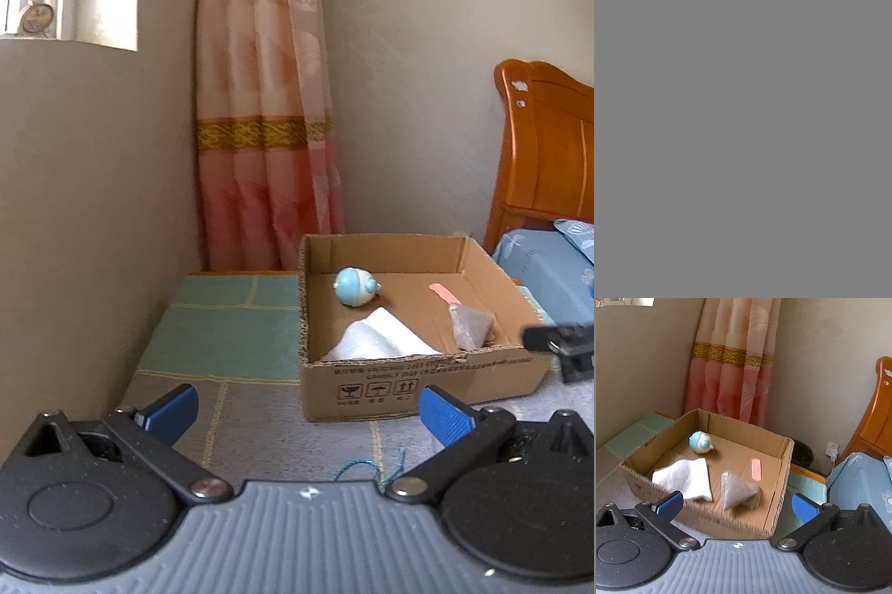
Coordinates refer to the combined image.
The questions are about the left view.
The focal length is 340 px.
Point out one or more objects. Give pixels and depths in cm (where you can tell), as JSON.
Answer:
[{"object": "open cardboard box", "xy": [423, 388]}, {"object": "grey pyramid-shaped beanbag", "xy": [471, 326], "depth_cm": 31.9}, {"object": "blue-and-white round toy", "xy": [354, 286], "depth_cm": 39.1}, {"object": "pink strip", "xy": [446, 293], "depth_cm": 43.6}, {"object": "patchwork cover", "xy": [240, 411], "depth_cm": 30.7}, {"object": "white folded cloth", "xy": [378, 341], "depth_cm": 33.0}]

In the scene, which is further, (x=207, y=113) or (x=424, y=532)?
(x=207, y=113)

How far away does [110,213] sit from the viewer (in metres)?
0.341

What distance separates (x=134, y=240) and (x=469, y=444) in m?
0.434

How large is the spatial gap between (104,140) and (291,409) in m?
0.352

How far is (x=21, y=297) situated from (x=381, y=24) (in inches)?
45.92

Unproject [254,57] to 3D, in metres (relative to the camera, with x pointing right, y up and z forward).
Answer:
(-0.092, 0.486, 0.564)

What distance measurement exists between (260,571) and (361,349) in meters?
0.291

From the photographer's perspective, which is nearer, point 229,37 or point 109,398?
point 109,398

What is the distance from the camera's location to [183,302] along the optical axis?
0.457 m

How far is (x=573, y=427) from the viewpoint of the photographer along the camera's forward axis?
2.66 inches

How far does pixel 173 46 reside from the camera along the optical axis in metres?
0.455

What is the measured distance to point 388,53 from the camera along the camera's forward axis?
86.0cm

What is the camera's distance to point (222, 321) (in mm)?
420

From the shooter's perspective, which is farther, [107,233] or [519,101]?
[519,101]

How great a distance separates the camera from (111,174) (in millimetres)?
335

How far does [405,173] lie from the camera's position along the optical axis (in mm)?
1077

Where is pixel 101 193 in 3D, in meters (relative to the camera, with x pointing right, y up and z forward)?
(-0.213, 0.114, 0.317)
